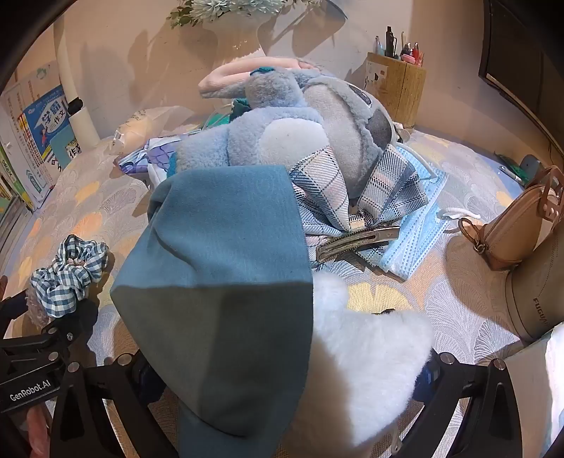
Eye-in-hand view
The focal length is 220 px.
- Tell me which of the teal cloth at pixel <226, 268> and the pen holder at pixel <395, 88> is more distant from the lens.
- The pen holder
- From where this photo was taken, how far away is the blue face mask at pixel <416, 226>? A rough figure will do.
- 124mm
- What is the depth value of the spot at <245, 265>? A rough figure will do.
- 74mm
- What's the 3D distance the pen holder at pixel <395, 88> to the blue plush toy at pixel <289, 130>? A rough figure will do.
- 259mm
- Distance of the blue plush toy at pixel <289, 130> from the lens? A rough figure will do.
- 80mm
